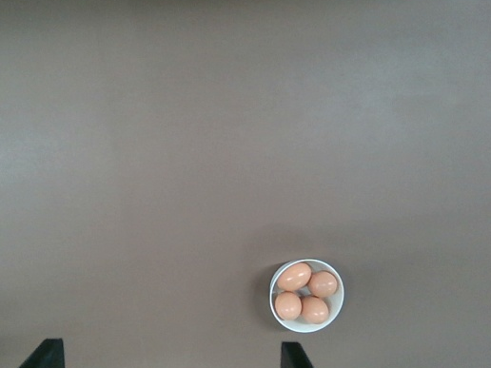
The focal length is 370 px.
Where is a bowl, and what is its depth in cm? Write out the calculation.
Pixel: (334, 301)
Endpoints: (269, 295), (343, 295)
Size in the image = 343 − 269 = 74 px
Physical size ≈ 11.6 cm
Distance = focal length × physical size / size in the image = 370 × 11.6 / 74 = 58.0 cm
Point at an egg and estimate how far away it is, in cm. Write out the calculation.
Pixel: (294, 278)
Endpoints: (282, 289), (307, 265)
Size in the image = √((307 − 282)² + (289 − 265)²) = 35 px
Physical size ≈ 5.4 cm
Distance = focal length × physical size / size in the image = 370 × 5.4 / 35 = 57.1 cm
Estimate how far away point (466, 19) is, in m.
0.587
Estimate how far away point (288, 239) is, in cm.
60.8
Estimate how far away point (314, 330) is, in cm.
57.9
